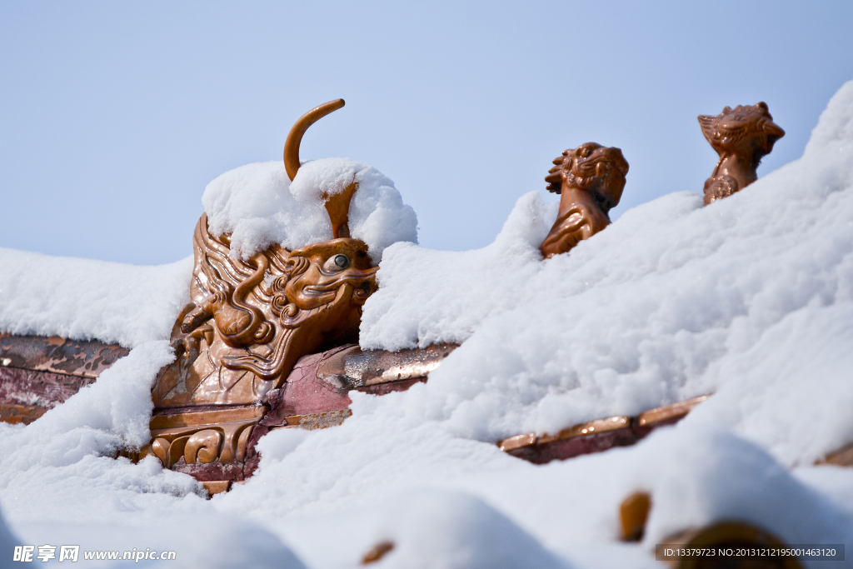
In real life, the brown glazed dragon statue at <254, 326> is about 0.68 metres long.
